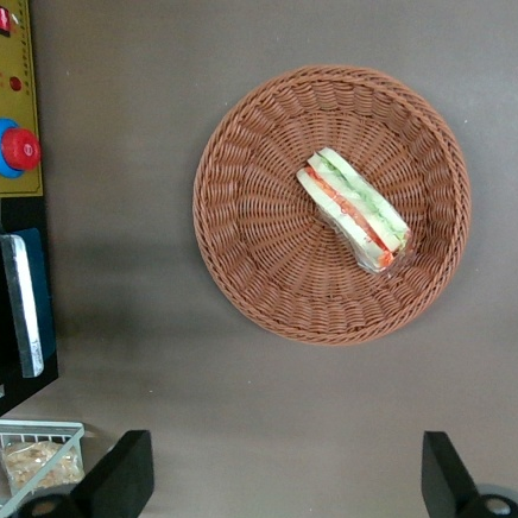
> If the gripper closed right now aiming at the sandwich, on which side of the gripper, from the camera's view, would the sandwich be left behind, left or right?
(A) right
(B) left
(A) right
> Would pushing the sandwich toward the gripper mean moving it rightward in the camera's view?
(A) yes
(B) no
(B) no
